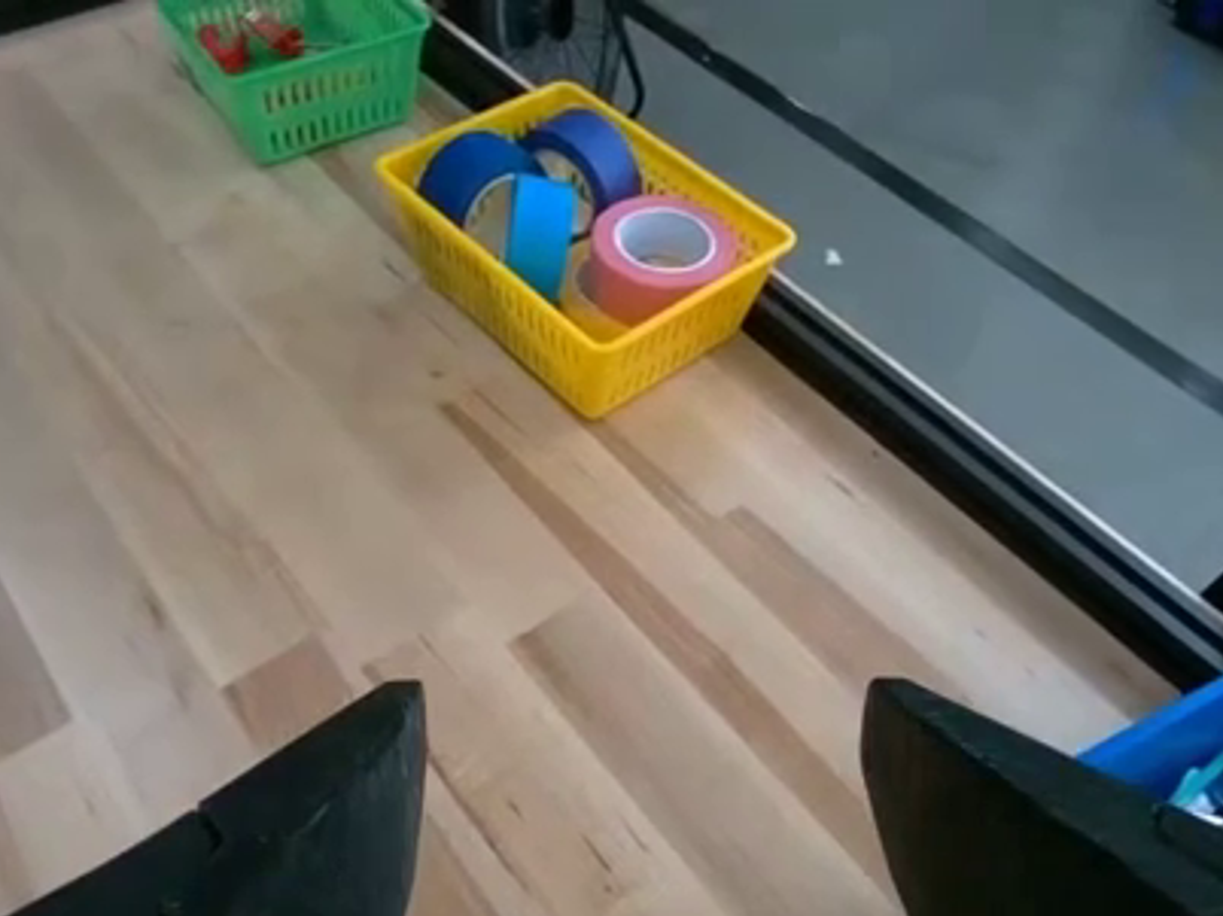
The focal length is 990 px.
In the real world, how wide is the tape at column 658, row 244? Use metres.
I'd estimate 0.061 m.
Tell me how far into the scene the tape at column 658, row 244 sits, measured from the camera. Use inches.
About 16.4 in.
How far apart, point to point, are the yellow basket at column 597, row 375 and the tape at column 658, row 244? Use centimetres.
That's roughly 7.6 cm.
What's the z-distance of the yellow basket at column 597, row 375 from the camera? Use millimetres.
That's 382 mm.
